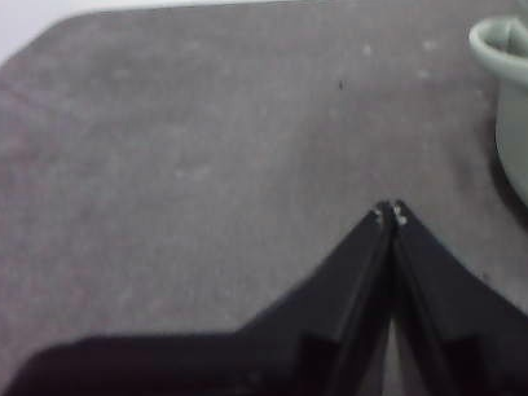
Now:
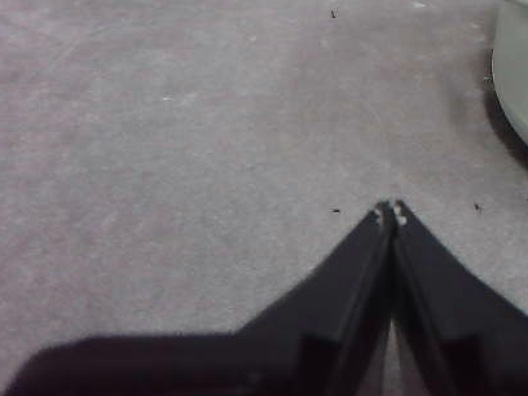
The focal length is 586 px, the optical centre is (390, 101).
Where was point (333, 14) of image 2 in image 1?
[341, 85]
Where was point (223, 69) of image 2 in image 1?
[235, 142]
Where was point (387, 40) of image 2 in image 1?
[394, 110]
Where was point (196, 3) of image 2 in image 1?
[209, 77]
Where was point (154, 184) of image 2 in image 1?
[168, 260]
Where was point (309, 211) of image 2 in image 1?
hidden
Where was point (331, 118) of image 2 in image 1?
[341, 189]
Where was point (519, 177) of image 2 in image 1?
[527, 247]
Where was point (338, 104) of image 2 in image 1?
[347, 175]
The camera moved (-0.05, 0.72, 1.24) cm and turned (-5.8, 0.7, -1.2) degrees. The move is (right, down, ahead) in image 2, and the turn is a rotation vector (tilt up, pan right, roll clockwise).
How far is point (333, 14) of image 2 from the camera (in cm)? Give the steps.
In image 1: (341, 85)
Lens distortion: small
With the camera's turn undone = (341, 85) rotated by (5.8, -0.7, 1.2) degrees = (334, 24)
Parallax in y = 24 - 14 = 10 px
Pixels from centre = 24 - 101 = -77 px
Depth = (focal length · move down - pixels from centre · move ahead) / parallax = (586 · 0.72 - (-77) · 1.24) / 10 = (421.92 - (-95.48)) / 10 = 517.4 / 10 = 51.7 cm
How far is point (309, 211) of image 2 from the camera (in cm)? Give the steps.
In image 1: hidden, so can't triangulate
Depth by eye ≈ 30.7 cm
